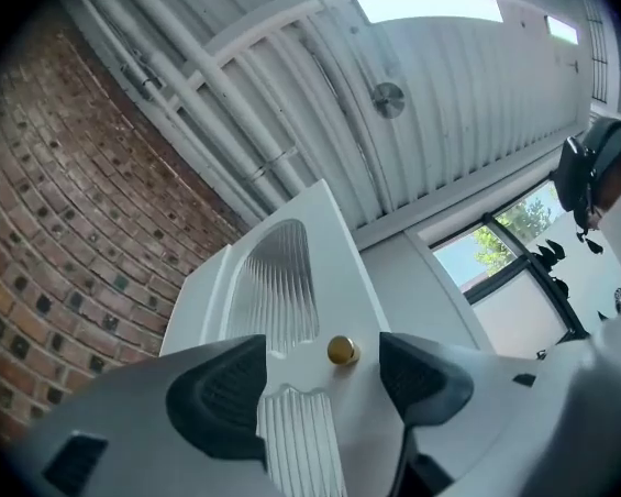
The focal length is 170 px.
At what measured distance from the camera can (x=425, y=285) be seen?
1.138 meters

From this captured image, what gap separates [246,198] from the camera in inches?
39.39

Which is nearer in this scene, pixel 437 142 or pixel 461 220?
pixel 437 142

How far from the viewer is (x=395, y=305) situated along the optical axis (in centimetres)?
118.9

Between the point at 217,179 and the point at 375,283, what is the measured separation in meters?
1.446

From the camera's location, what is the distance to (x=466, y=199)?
4.189 ft

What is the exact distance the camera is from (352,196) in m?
1.482

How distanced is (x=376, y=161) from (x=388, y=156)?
119mm

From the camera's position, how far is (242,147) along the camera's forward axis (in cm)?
82.6

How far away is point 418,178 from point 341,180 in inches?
30.81

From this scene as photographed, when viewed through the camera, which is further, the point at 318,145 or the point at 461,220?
the point at 461,220

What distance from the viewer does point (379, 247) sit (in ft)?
5.201

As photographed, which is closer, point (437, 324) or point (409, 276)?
point (437, 324)

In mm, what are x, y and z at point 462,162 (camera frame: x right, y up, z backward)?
(1552, 927, -1223)

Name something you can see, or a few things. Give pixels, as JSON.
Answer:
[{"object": "small brass knob", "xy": [342, 353]}]

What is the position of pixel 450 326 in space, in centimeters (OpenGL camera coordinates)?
(98.4, -54.8, -87.6)

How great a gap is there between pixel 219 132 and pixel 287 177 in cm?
44.7

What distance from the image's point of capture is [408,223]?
4.786ft
